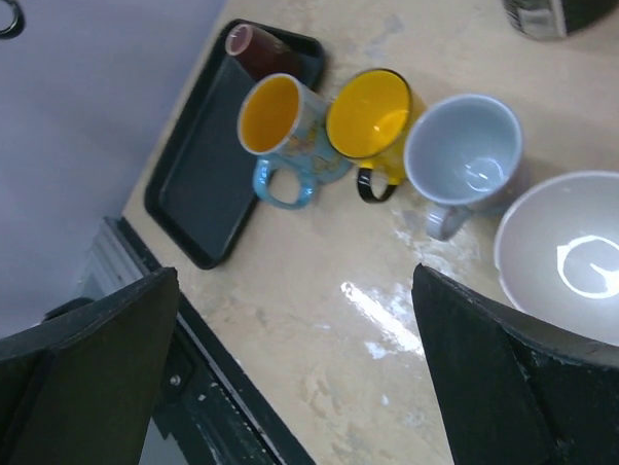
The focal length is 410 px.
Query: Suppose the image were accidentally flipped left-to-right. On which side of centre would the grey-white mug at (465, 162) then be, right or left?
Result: Left.
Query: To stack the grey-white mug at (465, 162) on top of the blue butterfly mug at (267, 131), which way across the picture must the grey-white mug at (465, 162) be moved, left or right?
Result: Left.
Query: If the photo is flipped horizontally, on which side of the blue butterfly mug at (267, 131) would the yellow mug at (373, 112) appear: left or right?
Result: Left.
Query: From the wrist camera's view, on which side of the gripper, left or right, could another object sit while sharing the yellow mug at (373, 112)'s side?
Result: Right.
